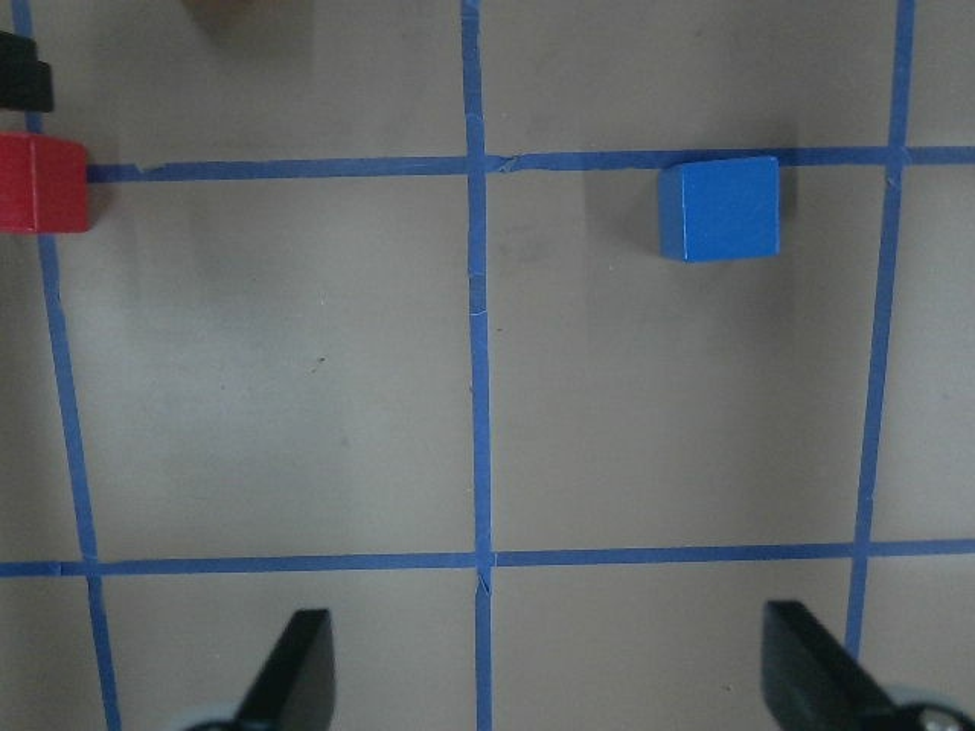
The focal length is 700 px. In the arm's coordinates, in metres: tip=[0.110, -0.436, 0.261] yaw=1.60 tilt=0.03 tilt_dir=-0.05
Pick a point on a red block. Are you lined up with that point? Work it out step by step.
Red block: pixel (41, 168)
Spot straight below the gripper: (513, 405)
Error right in the picture: about -0.239 m
Error up in the picture: about 0.137 m
Picture right, in the arm's axes = (cos(yaw), sin(yaw)) = (cos(1.60), sin(1.60)) = (-0.029, 1.000)
Picture up, in the arm's axes = (-sin(yaw), cos(yaw)) = (-1.000, -0.029)
Move = error right * picture right + error up * picture up = -0.239 * (-0.029, 1.000) + 0.137 * (-1.000, -0.029) = (-0.130, -0.243) m
Target = tip + move = (0.110, -0.436) + (-0.130, -0.243) = (-0.020, -0.679) m
Length of the move = sqrt((-0.130)^2 + (-0.243)^2) = 0.276 m
Lined up (within 0.02 m)? 0.276 >= 0.02, so no
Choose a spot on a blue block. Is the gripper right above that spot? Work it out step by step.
Blue block: pixel (719, 206)
Spot straight below the gripper: (513, 405)
Error right in the picture: about 0.104 m
Error up in the picture: about 0.111 m
Picture right, in the arm's axes = (cos(yaw), sin(yaw)) = (cos(1.60), sin(1.60)) = (-0.029, 1.000)
Picture up, in the arm's axes = (-sin(yaw), cos(yaw)) = (-1.000, -0.029)
Move = error right * picture right + error up * picture up = 0.104 * (-0.029, 1.000) + 0.111 * (-1.000, -0.029) = (-0.114, 0.101) m
Target = tip + move = (0.110, -0.436) + (-0.114, 0.101) = (-0.004, -0.335) m
Length of the move = sqrt((-0.114)^2 + 0.101^2) = 0.152 m
Lined up (within 0.02 m)? 0.152 >= 0.02, so no
